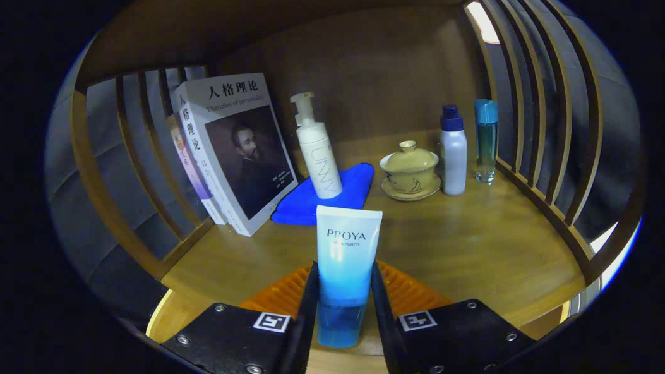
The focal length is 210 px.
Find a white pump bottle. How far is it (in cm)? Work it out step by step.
Pixel: (317, 152)
Edge pixels: (300, 150), (330, 141)
Span in pixels = sqrt((330 - 300)^2 + (150 - 141)^2) = 31 px
Physical span: about 4.5 cm
Depth = focal length * physical span / span in pixels = 210 * 4.5 / 31 = 30.5 cm
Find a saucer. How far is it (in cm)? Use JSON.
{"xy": [412, 197], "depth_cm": 25.3}
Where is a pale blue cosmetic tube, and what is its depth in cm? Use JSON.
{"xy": [344, 269], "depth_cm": 11.8}
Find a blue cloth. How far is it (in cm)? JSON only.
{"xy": [341, 200], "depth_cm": 27.6}
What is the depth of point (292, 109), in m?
0.363
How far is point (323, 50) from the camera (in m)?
0.299
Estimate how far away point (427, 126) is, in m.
0.327
